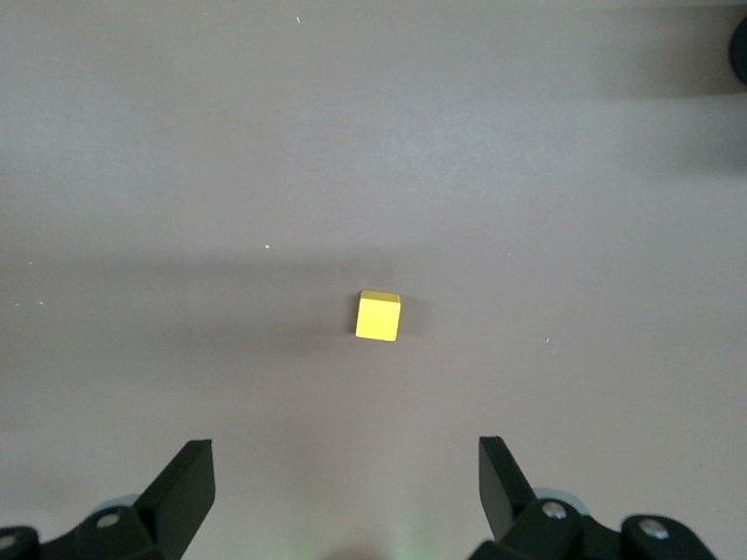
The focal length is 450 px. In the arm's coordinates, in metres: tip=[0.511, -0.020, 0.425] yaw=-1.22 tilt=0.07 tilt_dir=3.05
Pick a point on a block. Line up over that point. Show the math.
Block: at (379, 316)
Spot straight below the gripper: (373, 270)
Offset right in the picture ~ 0.008 m
Offset up in the picture ~ -0.049 m
Picture right, in the arm's axes = (cos(yaw), sin(yaw)) = (cos(-1.22), sin(-1.22)) = (0.344, -0.939)
Picture up, in the arm's axes = (-sin(yaw), cos(yaw)) = (0.939, 0.344)
Move = offset right * picture right + offset up * picture up = 0.008 * (0.344, -0.939) + (-0.049) * (0.939, 0.344) = (-0.043, -0.024) m
Target = tip + move = (0.511, -0.020) + (-0.043, -0.024) = (0.468, -0.044) m
Distance to move = sqrt((-0.043)**2 + (-0.024)**2) = 0.049 m
Lined up before the move (within 0.02 m)? 0.049 >= 0.02, so no
